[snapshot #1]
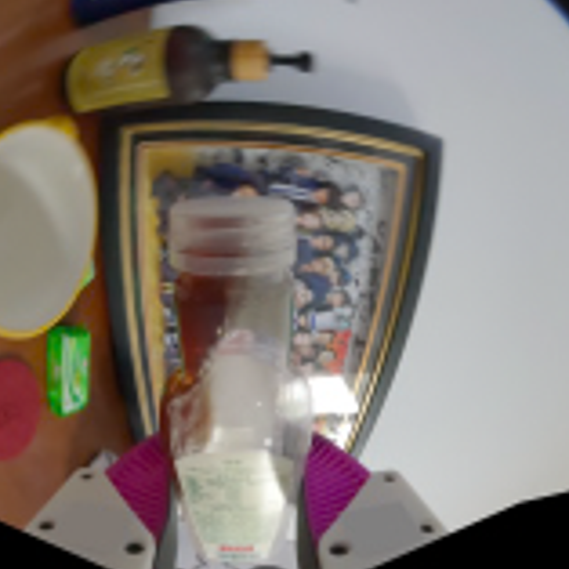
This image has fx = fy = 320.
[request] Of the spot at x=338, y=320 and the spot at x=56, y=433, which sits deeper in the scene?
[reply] The spot at x=338, y=320
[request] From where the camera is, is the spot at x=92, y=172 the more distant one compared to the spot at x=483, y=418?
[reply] No
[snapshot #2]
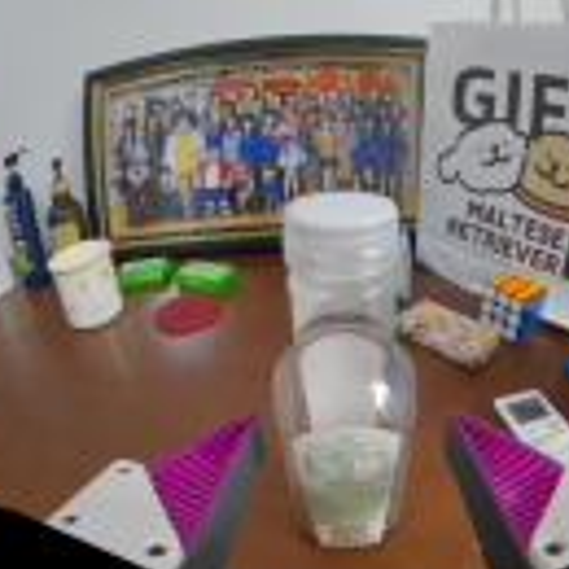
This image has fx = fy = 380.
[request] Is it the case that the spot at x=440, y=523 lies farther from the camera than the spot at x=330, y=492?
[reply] Yes
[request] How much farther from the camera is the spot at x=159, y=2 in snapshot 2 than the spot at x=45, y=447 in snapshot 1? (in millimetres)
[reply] 322 mm
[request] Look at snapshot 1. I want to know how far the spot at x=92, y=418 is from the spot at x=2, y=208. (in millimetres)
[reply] 266 mm
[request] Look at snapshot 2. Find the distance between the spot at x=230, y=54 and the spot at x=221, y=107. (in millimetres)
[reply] 87 mm
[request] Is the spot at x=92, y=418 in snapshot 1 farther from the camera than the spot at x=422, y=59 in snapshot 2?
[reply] No
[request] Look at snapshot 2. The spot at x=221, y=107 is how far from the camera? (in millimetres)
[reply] 559 mm
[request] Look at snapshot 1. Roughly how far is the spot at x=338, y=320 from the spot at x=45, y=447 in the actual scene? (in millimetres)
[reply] 341 mm
